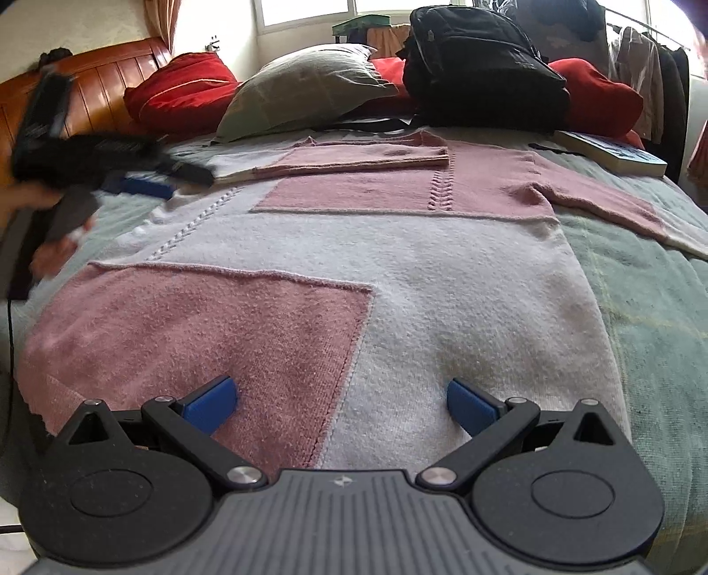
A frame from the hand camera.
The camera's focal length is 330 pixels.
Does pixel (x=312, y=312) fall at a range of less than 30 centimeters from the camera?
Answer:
yes
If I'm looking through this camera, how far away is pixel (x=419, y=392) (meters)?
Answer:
0.143 meters or so.
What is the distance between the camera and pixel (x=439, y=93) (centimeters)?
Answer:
It's roughly 51.2 centimeters from the lens.
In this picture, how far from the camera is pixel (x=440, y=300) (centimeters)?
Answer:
I'd say 18.4 centimeters.
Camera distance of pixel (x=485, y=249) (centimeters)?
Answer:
Looks like 21.1 centimeters.
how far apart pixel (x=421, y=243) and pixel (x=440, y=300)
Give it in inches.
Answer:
About 2.4 inches apart.
